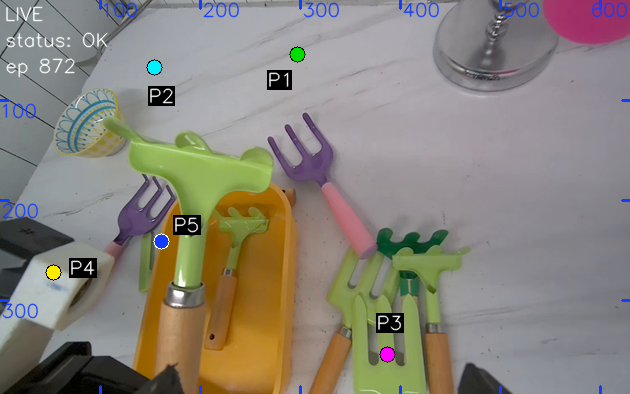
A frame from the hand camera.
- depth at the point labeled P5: 13.3 in.
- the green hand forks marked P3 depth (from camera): 10.8 in.
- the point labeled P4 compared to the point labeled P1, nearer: The point labeled P4.
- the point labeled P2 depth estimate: 23.3 in.
